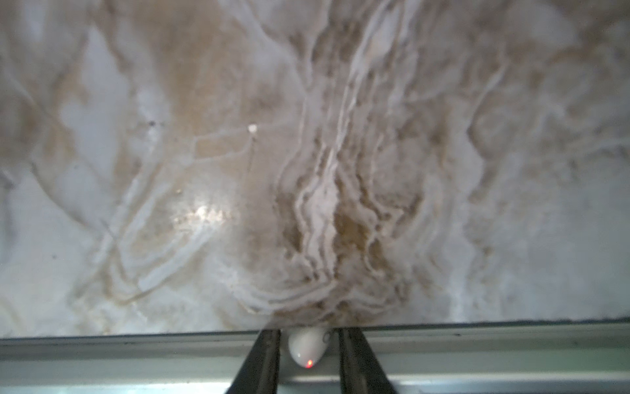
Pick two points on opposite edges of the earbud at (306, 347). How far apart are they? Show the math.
True span: about 1.5 cm
Edge pixels: (288, 347), (326, 347)
Apparent span = 326 - 288 = 38 px
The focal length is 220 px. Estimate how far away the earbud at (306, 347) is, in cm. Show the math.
Distance from the camera = focal length * true span / apparent span = 220 * 1.5 / 38 = 8.7 cm
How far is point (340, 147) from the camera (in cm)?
6.1
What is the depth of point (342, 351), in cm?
8.1
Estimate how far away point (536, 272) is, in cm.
7.0
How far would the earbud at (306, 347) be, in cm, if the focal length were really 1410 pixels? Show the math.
Distance from the camera = focal length * true span / apparent span = 1410 * 1.5 / 38 = 55.7 cm
